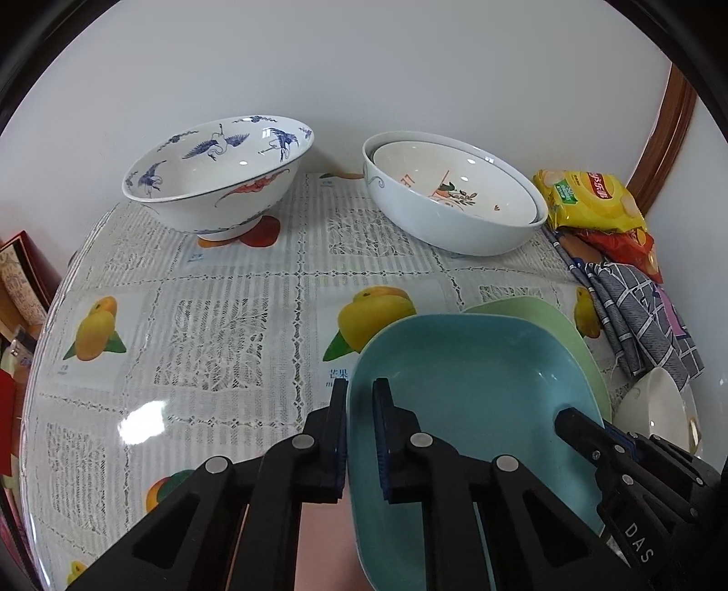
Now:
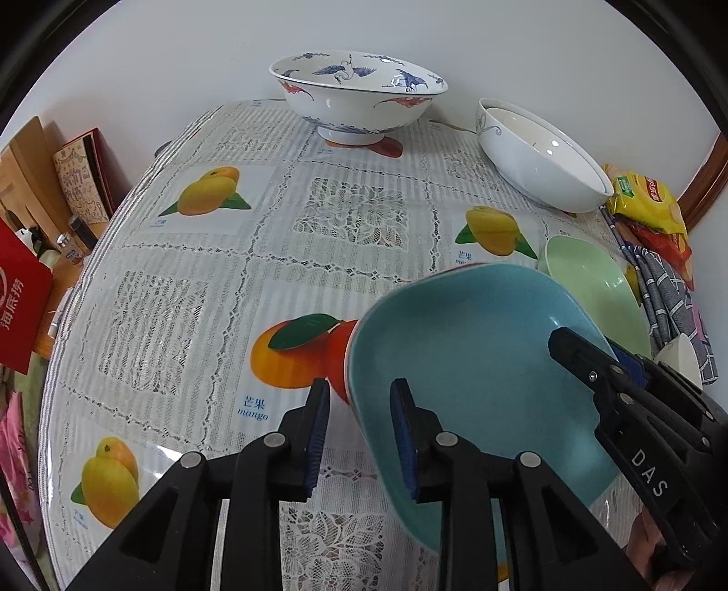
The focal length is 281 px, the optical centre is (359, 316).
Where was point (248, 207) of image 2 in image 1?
[124, 350]
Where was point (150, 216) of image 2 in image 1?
[57, 359]
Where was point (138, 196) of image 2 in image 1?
[49, 332]
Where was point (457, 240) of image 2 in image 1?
[326, 356]
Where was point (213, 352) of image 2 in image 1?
[121, 503]
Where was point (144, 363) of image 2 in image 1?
[80, 507]
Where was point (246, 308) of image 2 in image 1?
[134, 464]
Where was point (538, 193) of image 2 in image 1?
[446, 246]
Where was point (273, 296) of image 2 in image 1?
[151, 454]
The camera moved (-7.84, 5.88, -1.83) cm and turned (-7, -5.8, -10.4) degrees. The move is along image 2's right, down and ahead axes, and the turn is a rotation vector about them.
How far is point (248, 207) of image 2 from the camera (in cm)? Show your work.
Match in image 1: (124, 350)
Lens distortion: too large to triangulate
Depth ≈ 19.4 cm
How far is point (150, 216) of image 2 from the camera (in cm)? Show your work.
Match in image 1: (57, 359)
Lens distortion: too large to triangulate
Depth ≈ 18.3 cm
